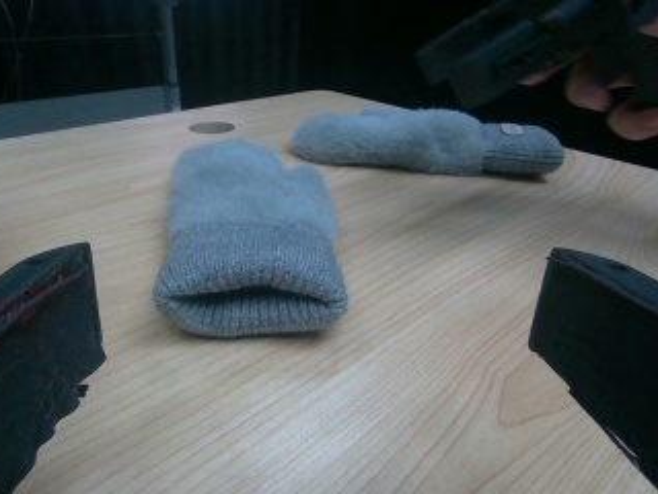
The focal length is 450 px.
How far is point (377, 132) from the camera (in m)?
0.376
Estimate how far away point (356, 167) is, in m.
0.385
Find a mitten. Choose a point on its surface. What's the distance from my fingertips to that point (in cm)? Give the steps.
Where the fingertips would meet: pixel (311, 277), depth ≈ 11.4 cm
Mitten: pixel (428, 140), depth ≈ 37.3 cm
Forward = object depth − fingertip depth = 37.3 − 11.4 = 25.9 cm
Right of the fingertips ≈ 12.0 cm
Down from the fingertips ≈ -9.7 cm
Total distance = √(forward² + right² + down²) = √(25.9² + 12.0² + (-9.7)²) = 30.1 cm
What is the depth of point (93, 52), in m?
1.704
